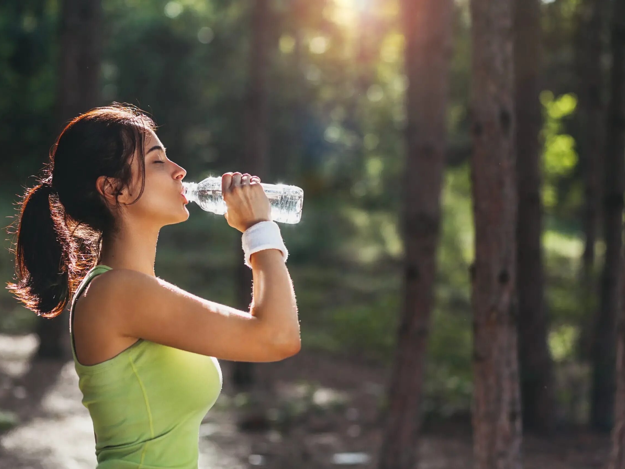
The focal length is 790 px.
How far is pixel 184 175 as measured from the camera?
8.54 feet

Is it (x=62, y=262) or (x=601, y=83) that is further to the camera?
(x=601, y=83)

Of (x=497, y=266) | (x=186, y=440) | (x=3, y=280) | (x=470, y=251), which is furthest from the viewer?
(x=470, y=251)

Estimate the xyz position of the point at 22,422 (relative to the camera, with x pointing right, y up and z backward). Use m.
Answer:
(-3.15, -2.04, -8.56)

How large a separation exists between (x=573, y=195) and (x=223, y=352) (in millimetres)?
24353

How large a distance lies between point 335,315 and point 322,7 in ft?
24.8

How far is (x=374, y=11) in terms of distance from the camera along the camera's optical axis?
18.3m

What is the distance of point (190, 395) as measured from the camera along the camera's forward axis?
7.51ft

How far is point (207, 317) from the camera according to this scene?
7.04 ft

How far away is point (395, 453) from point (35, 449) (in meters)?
3.41

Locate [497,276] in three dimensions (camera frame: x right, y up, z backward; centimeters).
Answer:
(104, -23, -444)

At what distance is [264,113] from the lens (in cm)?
1131

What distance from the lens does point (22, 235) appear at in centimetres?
247

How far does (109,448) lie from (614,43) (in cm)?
827

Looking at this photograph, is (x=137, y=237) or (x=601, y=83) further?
(x=601, y=83)

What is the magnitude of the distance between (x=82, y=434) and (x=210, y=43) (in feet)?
65.5

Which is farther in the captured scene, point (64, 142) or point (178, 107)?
point (178, 107)

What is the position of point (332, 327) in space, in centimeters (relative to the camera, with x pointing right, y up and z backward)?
(42, -195, -1666)

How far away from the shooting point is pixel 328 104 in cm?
3270

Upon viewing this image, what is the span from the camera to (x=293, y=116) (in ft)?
95.9

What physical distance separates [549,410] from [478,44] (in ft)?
18.0

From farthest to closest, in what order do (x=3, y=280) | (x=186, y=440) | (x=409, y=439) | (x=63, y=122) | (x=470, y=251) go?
(x=470, y=251) → (x=3, y=280) → (x=63, y=122) → (x=409, y=439) → (x=186, y=440)

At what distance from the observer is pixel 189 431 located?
7.56 ft
